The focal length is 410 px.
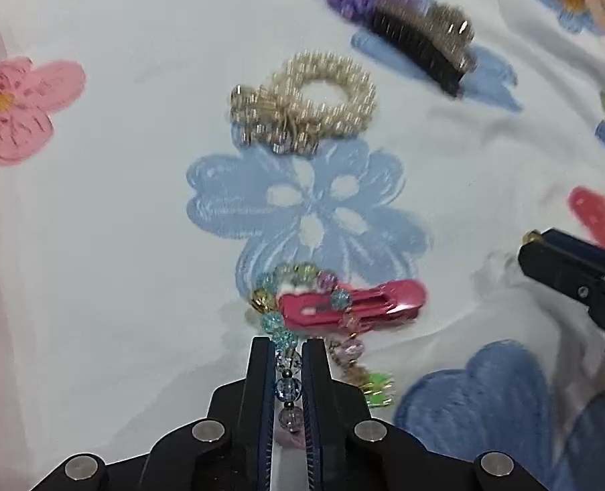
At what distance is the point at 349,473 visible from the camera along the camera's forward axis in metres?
0.070

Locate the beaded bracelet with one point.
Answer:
(291, 341)

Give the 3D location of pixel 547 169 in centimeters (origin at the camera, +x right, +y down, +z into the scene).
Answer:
(18.0, -5.6, 26.2)

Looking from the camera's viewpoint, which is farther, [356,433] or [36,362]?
[36,362]

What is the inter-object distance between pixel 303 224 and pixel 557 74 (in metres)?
0.418

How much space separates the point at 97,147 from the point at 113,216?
0.038 m

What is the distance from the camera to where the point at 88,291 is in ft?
0.438

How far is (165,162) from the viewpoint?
17.0 centimetres

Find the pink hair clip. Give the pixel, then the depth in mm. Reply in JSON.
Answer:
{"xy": [352, 305], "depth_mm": 155}

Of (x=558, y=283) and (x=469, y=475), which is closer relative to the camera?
(x=469, y=475)

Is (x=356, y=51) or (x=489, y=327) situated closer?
(x=489, y=327)

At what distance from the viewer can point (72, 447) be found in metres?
0.105

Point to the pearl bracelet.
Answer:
(312, 107)

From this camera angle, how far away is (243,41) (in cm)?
22.5

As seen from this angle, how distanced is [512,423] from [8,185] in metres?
0.225

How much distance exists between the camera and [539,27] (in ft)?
1.431

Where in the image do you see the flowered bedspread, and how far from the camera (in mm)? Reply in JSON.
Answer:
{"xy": [145, 221], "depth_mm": 154}

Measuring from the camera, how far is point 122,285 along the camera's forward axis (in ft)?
0.454

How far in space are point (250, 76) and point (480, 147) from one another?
0.150 metres

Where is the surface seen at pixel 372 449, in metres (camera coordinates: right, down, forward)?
(0.014, 0.039, 0.072)

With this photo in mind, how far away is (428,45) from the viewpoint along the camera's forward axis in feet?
0.849
